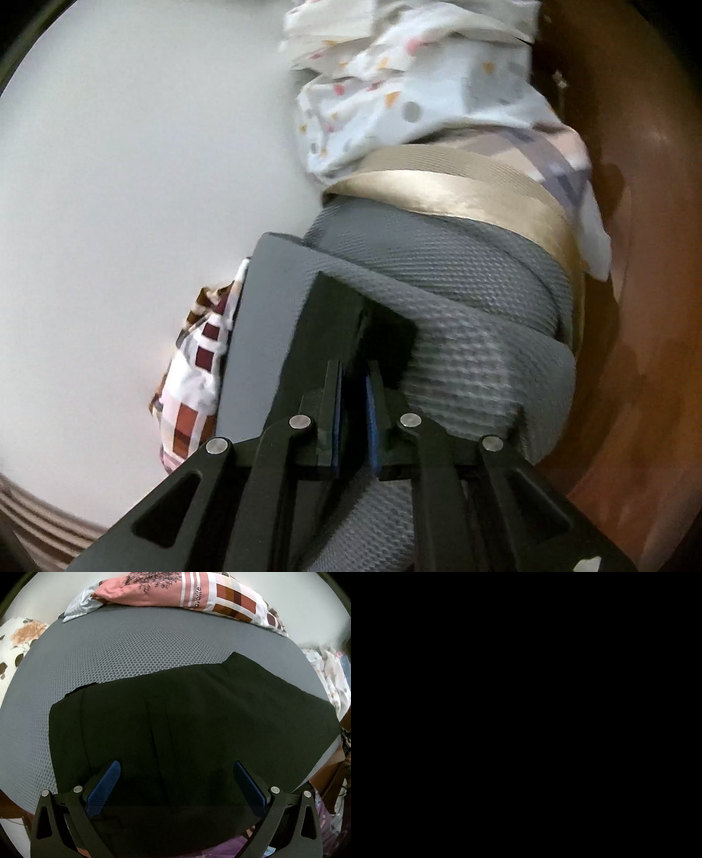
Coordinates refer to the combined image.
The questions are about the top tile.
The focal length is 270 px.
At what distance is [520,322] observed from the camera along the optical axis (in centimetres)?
16.8

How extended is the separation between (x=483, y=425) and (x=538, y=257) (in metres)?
0.148

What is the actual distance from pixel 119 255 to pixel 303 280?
1.951ft

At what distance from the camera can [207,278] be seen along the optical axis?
0.629 meters

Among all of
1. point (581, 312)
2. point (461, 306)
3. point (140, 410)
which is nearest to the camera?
point (461, 306)

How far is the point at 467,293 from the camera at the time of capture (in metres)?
0.199

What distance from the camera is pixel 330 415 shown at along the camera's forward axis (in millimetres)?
84

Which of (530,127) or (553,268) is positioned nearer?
(553,268)

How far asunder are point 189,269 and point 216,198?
193 mm

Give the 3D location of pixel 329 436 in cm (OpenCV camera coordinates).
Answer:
(-0.6, 4.2, 7.5)

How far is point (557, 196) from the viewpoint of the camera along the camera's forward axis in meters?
0.179

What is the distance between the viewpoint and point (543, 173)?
7.29 inches

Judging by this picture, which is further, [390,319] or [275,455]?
[390,319]

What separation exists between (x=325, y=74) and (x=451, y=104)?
34.1cm

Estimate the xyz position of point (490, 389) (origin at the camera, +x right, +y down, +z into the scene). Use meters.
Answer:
(0.056, 0.036, 0.093)

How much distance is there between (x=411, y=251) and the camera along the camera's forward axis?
252 mm

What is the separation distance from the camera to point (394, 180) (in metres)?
0.256

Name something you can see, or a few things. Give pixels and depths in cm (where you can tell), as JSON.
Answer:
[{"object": "black pants", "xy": [351, 316]}, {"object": "beige folded cloth", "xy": [439, 189], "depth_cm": 22.3}]
